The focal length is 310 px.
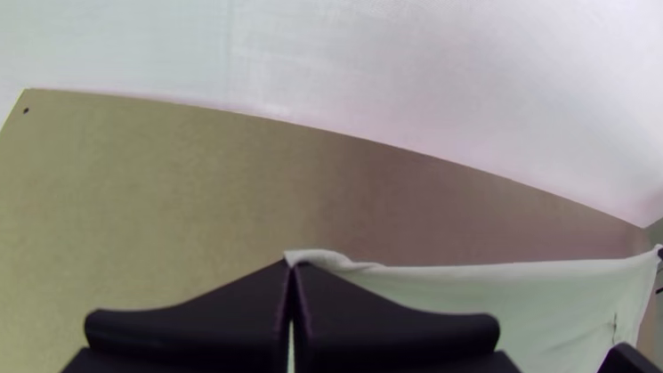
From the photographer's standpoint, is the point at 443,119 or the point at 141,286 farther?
the point at 443,119

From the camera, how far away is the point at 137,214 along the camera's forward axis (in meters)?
0.17

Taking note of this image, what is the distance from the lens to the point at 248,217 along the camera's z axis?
7.73 inches

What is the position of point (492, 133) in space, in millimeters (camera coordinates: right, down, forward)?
(159, -50, 270)

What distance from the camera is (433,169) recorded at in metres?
0.26

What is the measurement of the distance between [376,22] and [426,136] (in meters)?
0.12

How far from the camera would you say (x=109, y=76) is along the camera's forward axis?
7.85 inches

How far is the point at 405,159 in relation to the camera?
0.26 meters

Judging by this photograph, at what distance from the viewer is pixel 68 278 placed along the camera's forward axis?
0.14 m

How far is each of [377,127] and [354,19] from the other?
105 millimetres

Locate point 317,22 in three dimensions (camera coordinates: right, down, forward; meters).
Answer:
(-0.007, -0.106, 0.180)

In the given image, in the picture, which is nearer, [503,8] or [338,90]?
[503,8]

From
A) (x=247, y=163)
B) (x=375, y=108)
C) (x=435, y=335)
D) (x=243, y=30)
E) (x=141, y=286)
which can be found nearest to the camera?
(x=435, y=335)

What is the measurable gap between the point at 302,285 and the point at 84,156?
20.7 centimetres

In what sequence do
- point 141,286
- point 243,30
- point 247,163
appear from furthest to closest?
point 247,163
point 243,30
point 141,286

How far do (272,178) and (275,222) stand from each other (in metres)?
0.03

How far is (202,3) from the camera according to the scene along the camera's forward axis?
6.24 inches

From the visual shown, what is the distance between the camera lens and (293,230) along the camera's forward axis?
0.20 meters

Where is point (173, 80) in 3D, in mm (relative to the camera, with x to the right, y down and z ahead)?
(-126, -87, 215)

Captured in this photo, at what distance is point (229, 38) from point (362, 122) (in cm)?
12.9

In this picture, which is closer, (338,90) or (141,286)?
(141,286)

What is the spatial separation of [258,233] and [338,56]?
0.441ft

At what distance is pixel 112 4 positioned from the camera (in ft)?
0.47
